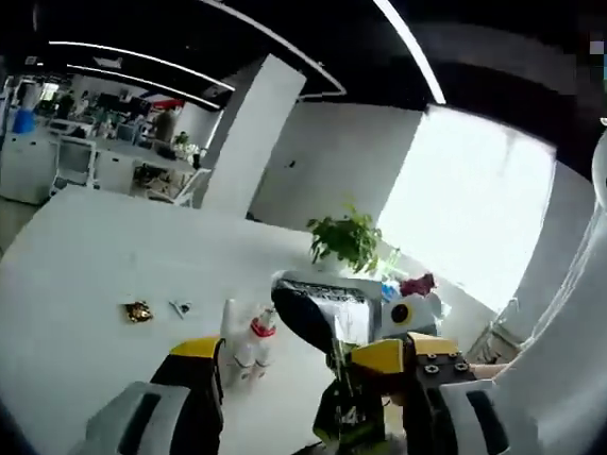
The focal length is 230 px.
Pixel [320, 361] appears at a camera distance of 1.6 feet.
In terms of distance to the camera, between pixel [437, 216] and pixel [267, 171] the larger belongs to pixel [267, 171].
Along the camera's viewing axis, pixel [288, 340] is 1.7 feet out.
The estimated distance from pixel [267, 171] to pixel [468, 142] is 10.7 feet.
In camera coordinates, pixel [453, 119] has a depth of 6.7 feet.
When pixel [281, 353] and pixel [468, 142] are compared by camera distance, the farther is pixel [468, 142].
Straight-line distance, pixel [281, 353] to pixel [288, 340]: 0.2 feet.
